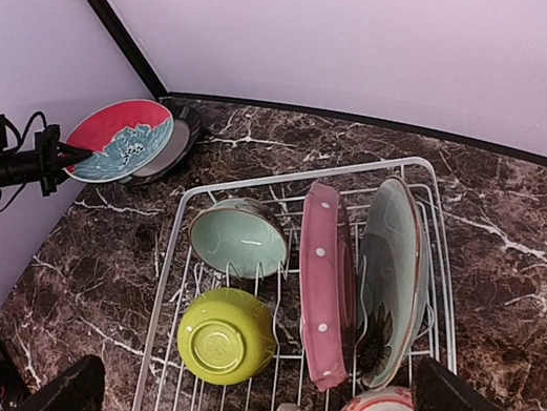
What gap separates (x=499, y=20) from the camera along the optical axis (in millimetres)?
342

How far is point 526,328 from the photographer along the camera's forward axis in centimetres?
32.7

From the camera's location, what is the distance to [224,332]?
0.340 meters

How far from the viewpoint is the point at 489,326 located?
0.347 metres

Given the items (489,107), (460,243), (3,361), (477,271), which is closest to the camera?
(477,271)

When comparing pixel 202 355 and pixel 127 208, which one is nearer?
pixel 202 355

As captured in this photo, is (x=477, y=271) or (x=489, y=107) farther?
(x=489, y=107)

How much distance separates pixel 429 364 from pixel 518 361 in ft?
1.132

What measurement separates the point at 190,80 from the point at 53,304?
1.927 ft

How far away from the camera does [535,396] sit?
28.1 cm

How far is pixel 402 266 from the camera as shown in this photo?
28.6 centimetres

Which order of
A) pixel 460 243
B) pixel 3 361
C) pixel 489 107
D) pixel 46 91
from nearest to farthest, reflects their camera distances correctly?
pixel 460 243
pixel 489 107
pixel 3 361
pixel 46 91

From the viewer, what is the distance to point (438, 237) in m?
0.428

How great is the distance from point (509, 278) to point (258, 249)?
1.049 feet

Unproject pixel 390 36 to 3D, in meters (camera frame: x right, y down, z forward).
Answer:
(0.168, -0.239, 0.455)

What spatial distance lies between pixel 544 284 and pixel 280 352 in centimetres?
33.7

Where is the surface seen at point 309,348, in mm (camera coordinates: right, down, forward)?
(26, 103, 246)

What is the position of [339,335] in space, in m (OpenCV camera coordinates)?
(0.049, 0.095, 0.250)

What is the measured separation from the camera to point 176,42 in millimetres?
715

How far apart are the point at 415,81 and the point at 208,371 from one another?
0.481 m

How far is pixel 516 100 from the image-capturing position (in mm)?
416

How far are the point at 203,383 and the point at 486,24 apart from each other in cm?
57.8

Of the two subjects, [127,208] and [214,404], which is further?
[127,208]
